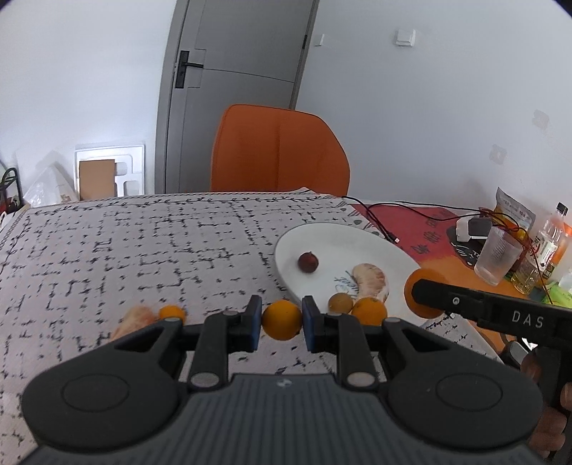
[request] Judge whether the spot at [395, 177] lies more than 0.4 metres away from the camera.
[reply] yes
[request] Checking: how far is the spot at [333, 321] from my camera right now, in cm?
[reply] 10.2 centimetres
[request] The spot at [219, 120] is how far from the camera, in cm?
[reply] 149.5 centimetres
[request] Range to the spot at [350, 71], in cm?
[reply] 114.4 centimetres
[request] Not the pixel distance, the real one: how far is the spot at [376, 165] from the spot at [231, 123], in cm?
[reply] 71.2 centimetres
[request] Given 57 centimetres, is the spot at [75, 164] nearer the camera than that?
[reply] no
